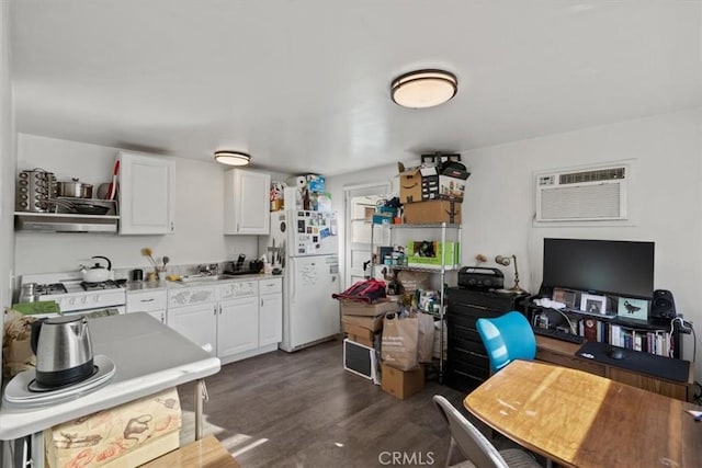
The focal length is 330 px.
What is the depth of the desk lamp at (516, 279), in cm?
303.3
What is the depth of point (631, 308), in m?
2.330
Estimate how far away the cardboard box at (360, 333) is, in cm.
331.5
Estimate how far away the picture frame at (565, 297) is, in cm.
263.5
